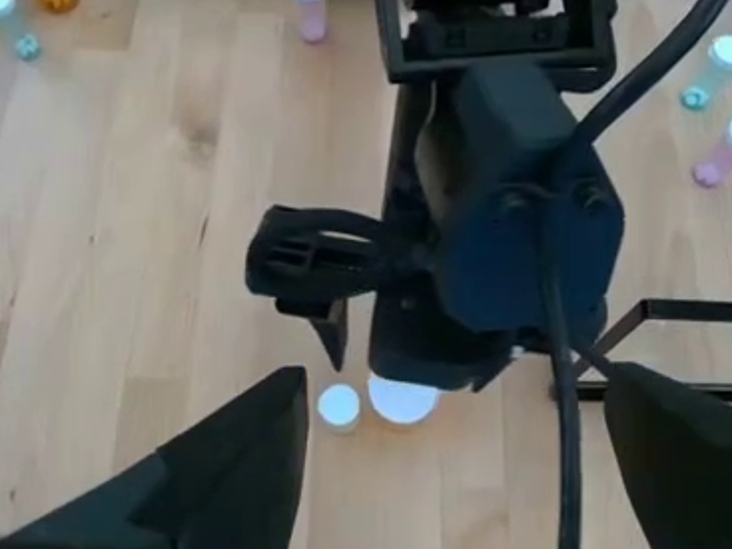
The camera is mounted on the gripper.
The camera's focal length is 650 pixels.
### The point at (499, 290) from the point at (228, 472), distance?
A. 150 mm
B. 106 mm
A

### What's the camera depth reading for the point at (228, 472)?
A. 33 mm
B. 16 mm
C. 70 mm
C

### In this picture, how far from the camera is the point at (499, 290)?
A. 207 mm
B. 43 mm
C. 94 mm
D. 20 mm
A

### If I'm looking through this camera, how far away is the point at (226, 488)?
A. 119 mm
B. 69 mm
B

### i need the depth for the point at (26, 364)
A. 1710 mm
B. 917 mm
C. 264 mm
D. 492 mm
D

